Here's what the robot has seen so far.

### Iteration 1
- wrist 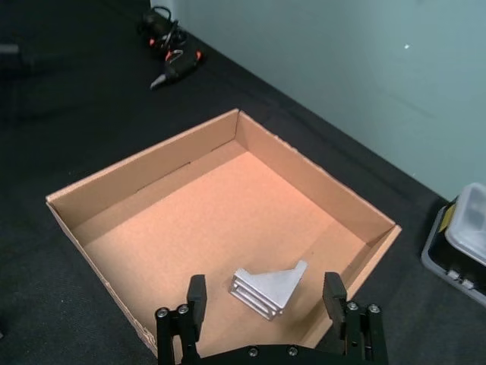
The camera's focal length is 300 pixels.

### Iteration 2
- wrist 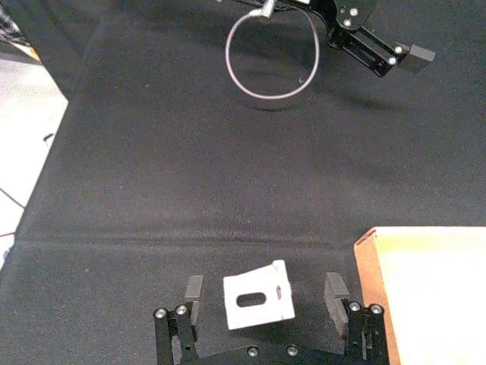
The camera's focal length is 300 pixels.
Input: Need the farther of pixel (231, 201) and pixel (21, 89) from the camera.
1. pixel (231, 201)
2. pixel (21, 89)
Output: 2
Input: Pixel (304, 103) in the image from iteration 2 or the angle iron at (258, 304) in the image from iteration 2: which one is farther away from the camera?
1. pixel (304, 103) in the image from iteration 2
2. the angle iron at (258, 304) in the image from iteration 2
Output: 1
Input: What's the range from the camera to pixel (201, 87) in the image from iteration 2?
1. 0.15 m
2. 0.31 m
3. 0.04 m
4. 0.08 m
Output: 2
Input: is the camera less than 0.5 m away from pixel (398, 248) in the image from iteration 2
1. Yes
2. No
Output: 1
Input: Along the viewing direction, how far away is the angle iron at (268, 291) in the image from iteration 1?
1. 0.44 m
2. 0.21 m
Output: 2
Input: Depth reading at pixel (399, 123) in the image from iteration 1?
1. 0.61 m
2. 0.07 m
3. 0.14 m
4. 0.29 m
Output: 1
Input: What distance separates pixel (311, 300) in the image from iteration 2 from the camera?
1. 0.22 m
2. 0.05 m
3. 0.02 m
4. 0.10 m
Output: 1
